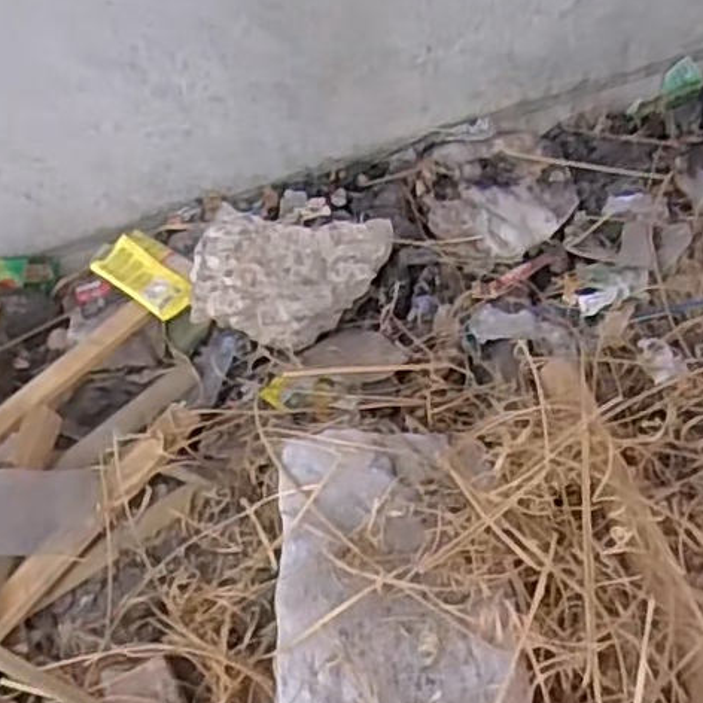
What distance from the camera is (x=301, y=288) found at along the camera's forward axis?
3.407 ft

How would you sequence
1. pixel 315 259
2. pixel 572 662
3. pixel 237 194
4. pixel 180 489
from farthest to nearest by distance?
pixel 237 194 > pixel 315 259 > pixel 180 489 > pixel 572 662

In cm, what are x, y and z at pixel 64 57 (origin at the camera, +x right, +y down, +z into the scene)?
(-31.3, -32.1, 100.5)

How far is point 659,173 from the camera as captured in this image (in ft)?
4.066

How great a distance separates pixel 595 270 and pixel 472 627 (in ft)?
1.839

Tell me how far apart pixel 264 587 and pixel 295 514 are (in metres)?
0.093

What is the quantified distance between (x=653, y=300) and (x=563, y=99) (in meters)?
0.372

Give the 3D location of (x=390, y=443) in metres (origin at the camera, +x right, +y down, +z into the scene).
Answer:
(0.037, 0.086, 0.858)

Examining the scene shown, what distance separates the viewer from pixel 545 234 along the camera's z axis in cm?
116.4

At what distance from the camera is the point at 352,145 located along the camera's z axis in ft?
3.960

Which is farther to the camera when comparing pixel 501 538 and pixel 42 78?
pixel 42 78

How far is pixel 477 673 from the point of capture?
0.700 m

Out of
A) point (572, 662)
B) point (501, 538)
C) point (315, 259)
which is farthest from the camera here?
point (315, 259)

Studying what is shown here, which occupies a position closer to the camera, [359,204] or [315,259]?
[315,259]

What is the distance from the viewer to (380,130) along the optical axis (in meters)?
1.209

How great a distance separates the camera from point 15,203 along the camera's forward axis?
108.6 centimetres

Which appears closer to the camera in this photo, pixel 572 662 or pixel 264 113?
pixel 572 662

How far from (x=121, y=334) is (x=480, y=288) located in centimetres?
43.0

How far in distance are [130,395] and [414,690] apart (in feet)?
1.640

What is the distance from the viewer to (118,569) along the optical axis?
2.877 feet

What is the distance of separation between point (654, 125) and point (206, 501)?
0.855m

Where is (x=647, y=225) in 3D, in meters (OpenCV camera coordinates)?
(0.378, -0.161, 1.169)

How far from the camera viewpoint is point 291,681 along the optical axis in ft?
2.367
